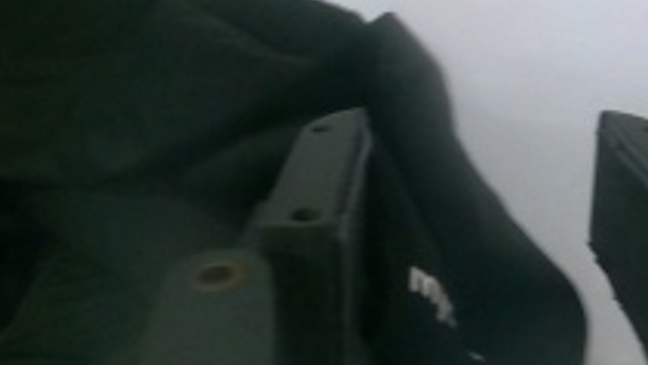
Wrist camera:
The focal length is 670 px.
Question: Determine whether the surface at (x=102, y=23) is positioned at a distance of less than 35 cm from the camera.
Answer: yes

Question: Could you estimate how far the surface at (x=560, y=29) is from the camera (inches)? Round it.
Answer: Its depth is about 9 in.

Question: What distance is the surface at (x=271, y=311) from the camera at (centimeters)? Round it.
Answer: It's 7 cm away.

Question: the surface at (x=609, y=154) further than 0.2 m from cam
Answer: no

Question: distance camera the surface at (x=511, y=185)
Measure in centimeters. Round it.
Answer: The depth is 19 cm.

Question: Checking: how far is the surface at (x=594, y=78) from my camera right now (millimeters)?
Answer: It's 204 mm away.

